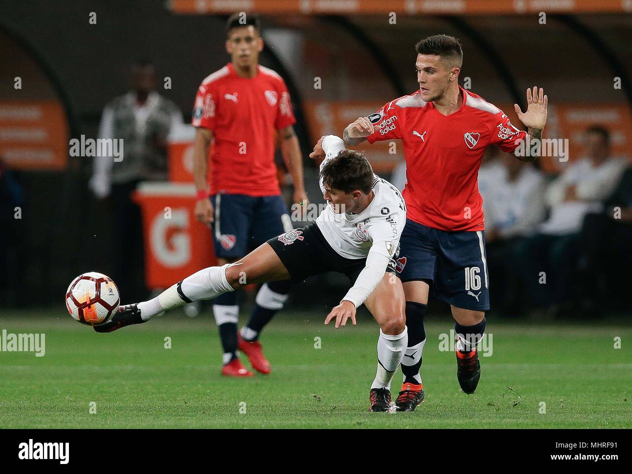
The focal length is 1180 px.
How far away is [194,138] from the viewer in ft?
42.4

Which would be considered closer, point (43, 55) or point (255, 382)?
point (255, 382)

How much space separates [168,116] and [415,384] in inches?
278

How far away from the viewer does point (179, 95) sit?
16551 mm

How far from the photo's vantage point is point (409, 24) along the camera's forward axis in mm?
13537

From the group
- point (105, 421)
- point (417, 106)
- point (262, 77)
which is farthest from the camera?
point (262, 77)

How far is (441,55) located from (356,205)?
3.47 feet

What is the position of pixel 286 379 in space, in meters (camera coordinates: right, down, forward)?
(-0.21, 0.99, 8.20)

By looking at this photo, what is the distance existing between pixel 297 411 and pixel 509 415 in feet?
3.76

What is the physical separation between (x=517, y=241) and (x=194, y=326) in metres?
3.60

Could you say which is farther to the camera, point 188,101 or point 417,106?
point 188,101

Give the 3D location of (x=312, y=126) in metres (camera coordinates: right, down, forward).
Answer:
(-0.05, -1.34, 14.31)

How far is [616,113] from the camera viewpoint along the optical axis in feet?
45.6

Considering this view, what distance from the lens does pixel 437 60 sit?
678 cm

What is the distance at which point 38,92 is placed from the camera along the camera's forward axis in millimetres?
15718

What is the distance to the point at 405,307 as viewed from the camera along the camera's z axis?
6843 mm

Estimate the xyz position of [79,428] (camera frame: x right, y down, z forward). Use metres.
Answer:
(-1.13, 0.91, 5.65)

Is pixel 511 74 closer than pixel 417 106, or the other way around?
pixel 417 106

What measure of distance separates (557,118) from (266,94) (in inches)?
244

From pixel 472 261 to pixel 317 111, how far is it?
297 inches

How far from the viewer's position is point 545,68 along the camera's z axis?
46.1 ft

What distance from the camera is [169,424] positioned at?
579 cm

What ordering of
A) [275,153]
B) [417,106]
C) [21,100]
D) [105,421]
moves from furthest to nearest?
1. [21,100]
2. [275,153]
3. [417,106]
4. [105,421]
